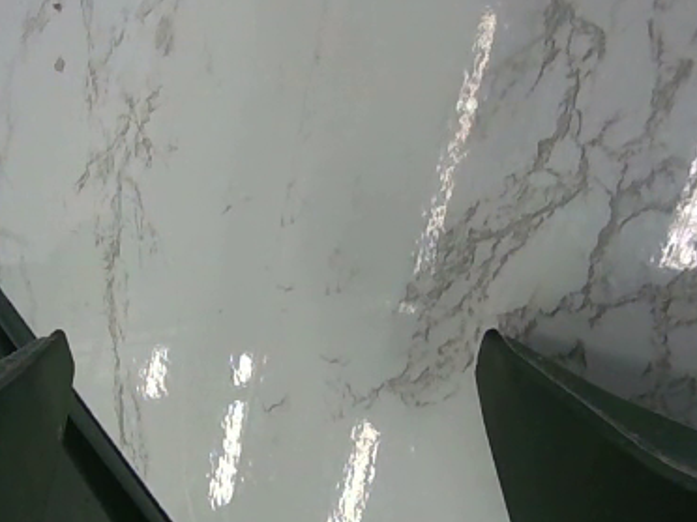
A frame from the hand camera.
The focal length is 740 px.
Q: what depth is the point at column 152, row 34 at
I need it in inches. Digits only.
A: 9.8
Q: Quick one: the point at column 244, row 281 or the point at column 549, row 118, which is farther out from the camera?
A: point at column 244, row 281
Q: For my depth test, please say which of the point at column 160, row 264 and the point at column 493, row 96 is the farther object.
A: point at column 160, row 264
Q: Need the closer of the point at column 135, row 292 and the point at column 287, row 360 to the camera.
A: point at column 287, row 360
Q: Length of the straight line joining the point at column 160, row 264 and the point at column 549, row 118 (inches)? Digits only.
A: 6.3
